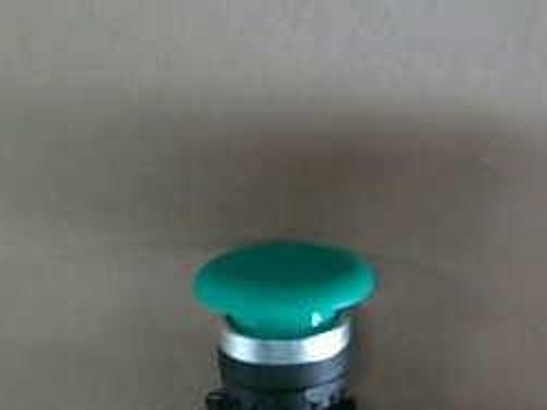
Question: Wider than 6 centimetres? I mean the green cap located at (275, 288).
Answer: No.

